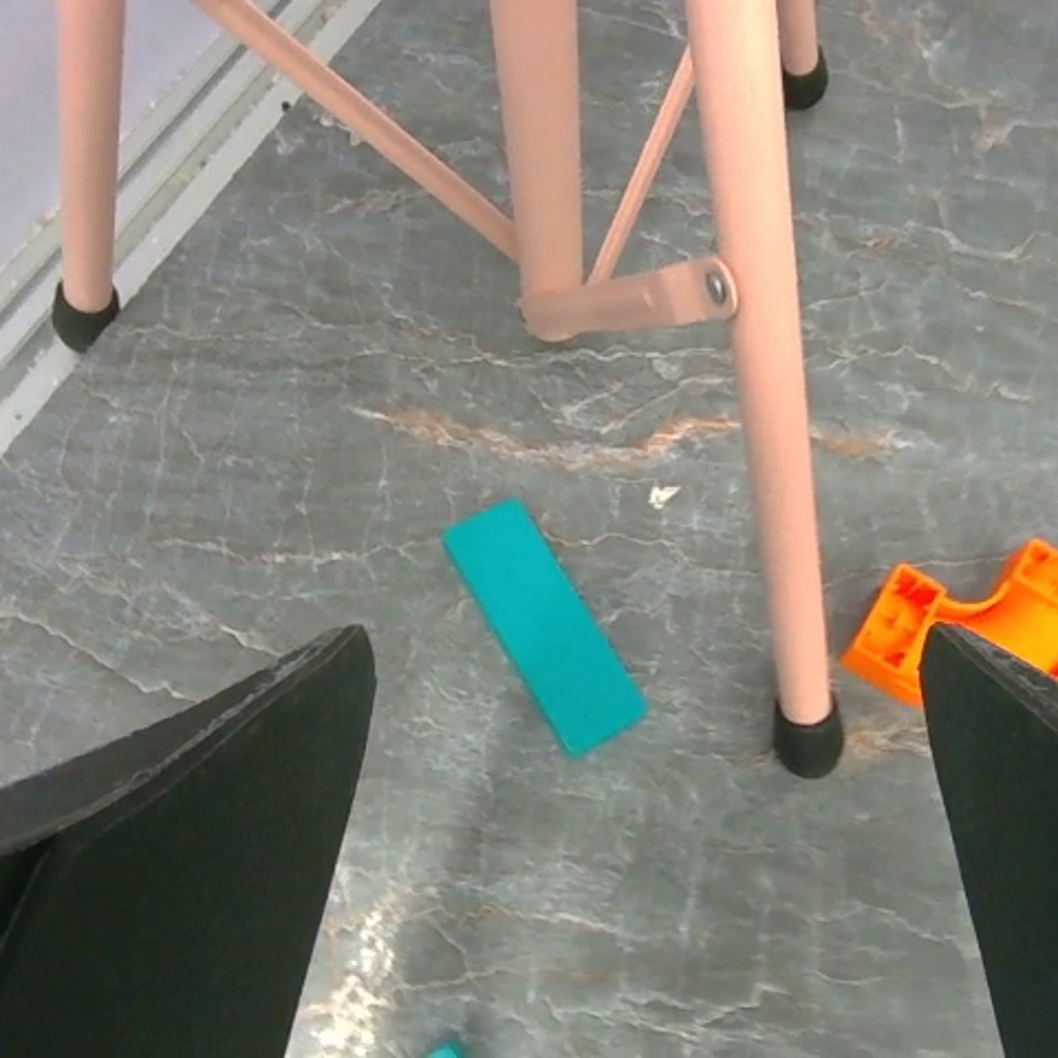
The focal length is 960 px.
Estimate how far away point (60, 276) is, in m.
0.29
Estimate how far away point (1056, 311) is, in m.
0.36
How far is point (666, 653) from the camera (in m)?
0.28
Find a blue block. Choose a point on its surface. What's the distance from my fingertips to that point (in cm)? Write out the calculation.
Where the fingertips would meet: pixel (646, 650), depth ~ 14.9 cm
Blue block: pixel (563, 655), depth ~ 26.8 cm
Ahead = object depth - fingertip depth = 26.8 - 14.9 = 11.9 cm
Right of the fingertips ~ -2.5 cm
Down from the fingertips ~ 1.6 cm
Total distance = sqrt(ahead**2 + right**2 + down**2) = sqrt(11.9**2 + (-2.5)**2 + 1.6**2) = 12.3 cm
